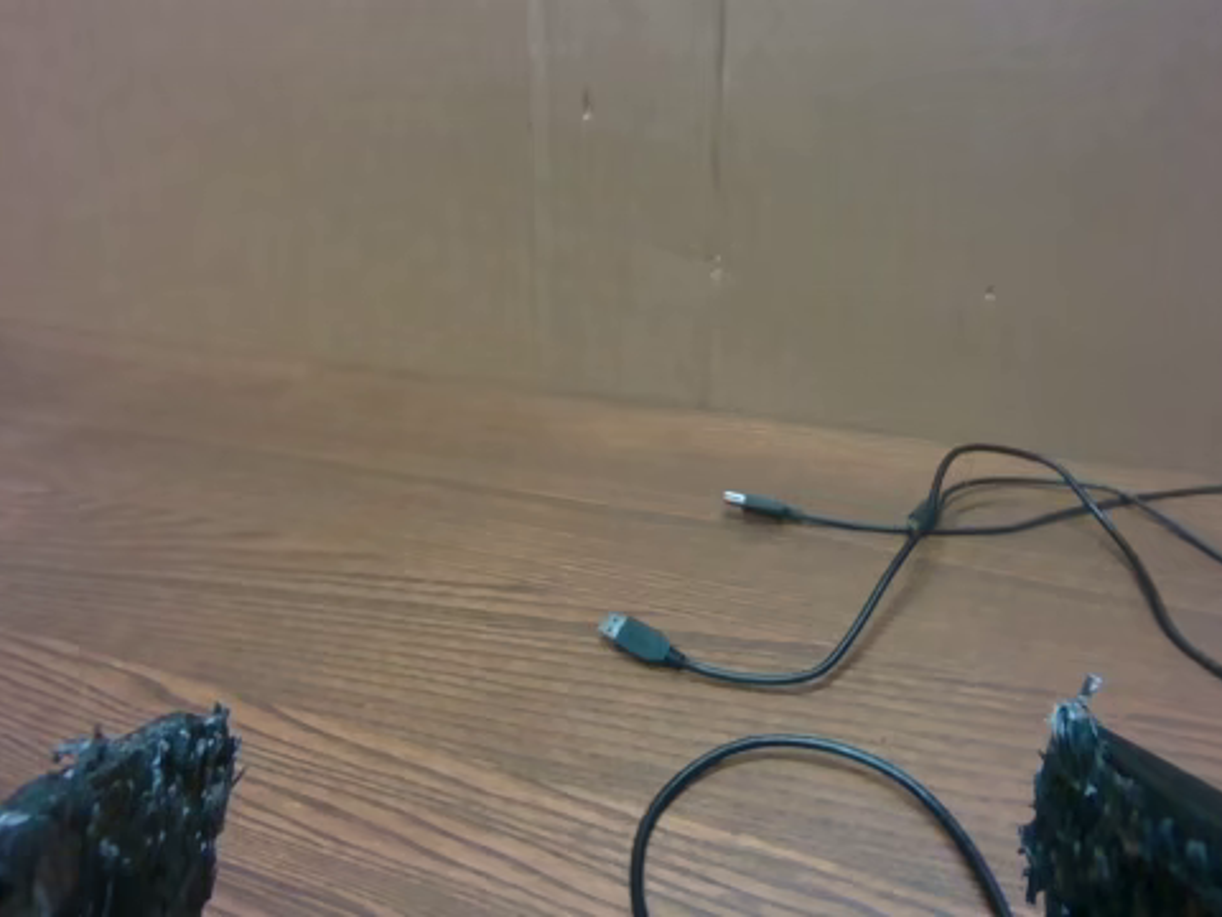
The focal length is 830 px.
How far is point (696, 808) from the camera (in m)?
0.33
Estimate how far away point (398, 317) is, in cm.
72.5
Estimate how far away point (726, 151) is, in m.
0.58
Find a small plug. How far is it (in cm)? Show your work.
Position in the image: (635, 638)
Endpoints: (602, 622), (684, 663)
Size in the image = √((684 - 602)² + (663 - 622)²) = 92 px
Real size ≈ 4.6 cm
Distance from the camera = focal length · real size / size in the image = 830 · 4.6 / 92 = 41.5 cm
